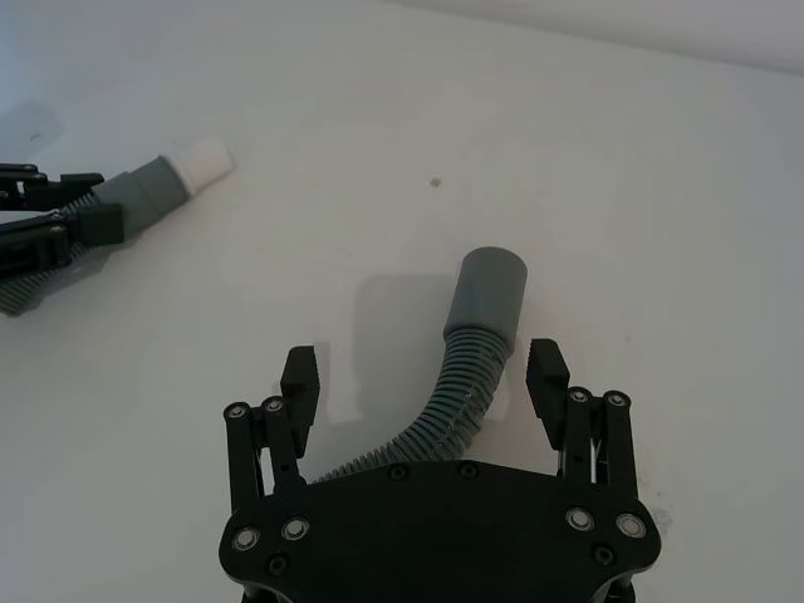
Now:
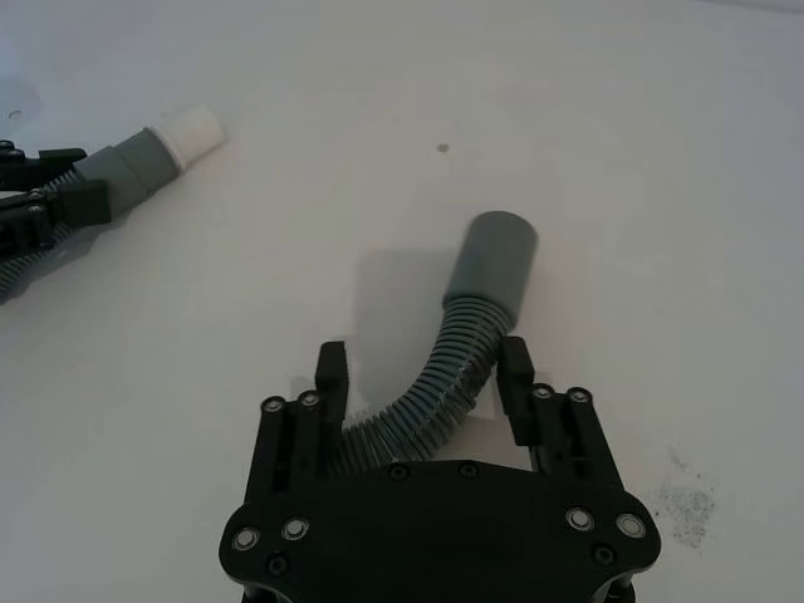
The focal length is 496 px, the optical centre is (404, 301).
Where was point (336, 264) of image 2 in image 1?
[331, 288]
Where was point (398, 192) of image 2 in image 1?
[392, 223]
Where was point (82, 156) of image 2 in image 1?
[100, 180]
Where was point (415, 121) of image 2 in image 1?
[410, 157]
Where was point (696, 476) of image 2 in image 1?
[656, 495]
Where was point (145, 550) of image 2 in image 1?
[143, 550]
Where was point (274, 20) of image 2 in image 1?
[283, 58]
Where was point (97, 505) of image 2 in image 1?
[100, 507]
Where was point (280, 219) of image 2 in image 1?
[282, 244]
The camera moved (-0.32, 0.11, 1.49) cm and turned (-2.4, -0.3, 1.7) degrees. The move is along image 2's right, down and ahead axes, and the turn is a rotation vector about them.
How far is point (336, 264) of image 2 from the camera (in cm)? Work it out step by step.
Same point in image 1: (331, 288)
Lens distortion: small
Corrected for the turn = (331, 288) rotated by (2.4, 0.3, -1.7) degrees = (333, 269)
Shift in y = 269 - 264 = 5 px, too small to triangulate
Depth by eye ≈ 19.6 cm
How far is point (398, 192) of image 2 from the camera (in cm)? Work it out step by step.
Same point in image 1: (392, 223)
Lens distortion: small
Corrected for the turn = (392, 223) rotated by (2.4, 0.3, -1.7) degrees = (392, 202)
Shift in y = 202 - 192 = 10 px
Pixels from centre = 202 - 301 = -99 px
Depth = (focal length * move down - pixels from centre * move ahead) / shift = (496 * 0.11 - (-99) * 1.49) / 10 = (54.56 - (-147.51)) / 10 = 202.07 / 10 = 20.2 cm
